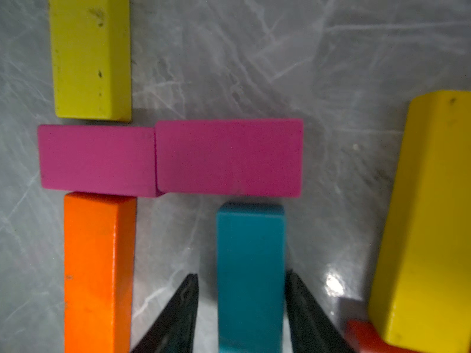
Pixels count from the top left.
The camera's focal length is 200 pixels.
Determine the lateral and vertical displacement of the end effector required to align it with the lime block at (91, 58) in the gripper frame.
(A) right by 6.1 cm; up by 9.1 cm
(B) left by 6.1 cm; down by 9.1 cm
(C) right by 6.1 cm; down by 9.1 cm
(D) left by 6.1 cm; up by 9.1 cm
(D)
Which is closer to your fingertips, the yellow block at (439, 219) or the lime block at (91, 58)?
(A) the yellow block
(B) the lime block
(A)
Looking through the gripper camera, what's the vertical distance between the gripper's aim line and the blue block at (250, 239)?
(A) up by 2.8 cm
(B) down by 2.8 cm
(A)
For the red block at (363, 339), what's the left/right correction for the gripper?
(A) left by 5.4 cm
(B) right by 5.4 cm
(B)
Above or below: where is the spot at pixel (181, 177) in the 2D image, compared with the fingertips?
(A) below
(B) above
(B)
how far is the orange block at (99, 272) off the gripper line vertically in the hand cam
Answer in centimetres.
up by 0.4 cm
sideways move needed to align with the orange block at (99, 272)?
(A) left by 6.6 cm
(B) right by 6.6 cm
(A)
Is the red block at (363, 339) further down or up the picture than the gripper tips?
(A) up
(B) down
(B)
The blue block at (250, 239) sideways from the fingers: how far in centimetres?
right by 0.6 cm
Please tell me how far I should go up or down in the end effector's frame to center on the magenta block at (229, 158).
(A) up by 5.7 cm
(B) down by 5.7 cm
(A)
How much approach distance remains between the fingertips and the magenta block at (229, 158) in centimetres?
1.1 cm
